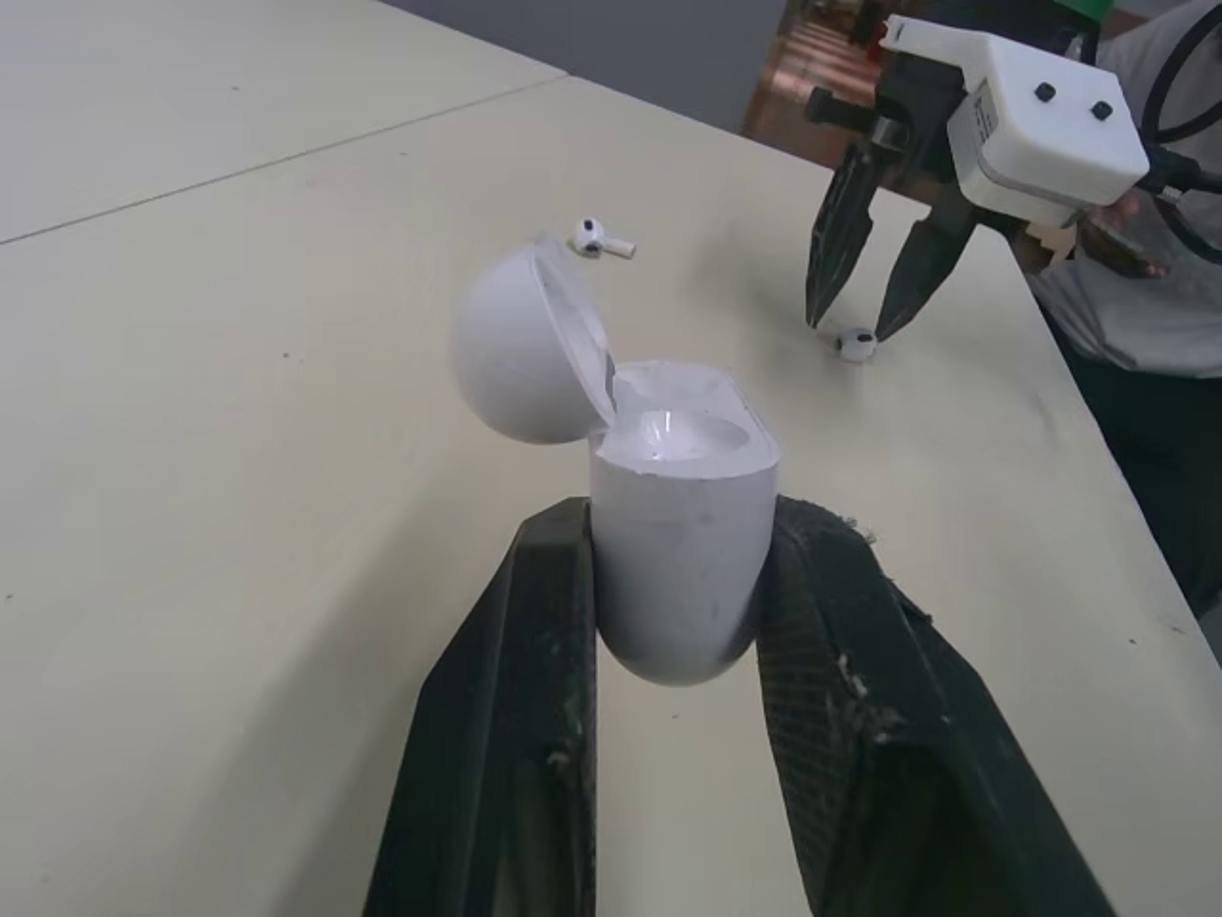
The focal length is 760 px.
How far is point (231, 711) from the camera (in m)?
0.141
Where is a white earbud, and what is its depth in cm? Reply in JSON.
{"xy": [592, 239], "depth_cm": 34.3}
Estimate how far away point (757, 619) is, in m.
0.082
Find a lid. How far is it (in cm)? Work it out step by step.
Position in the image: (527, 344)
Endpoints: (498, 264), (561, 442)
Size in the image = √((561 - 498)² + (442 - 264)²) = 189 px
Actual size ≈ 2.0 cm
Distance from the camera = focal length × actual size / size in the image = 760 × 2.0 / 189 = 8.0 cm
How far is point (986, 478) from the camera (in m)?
0.294
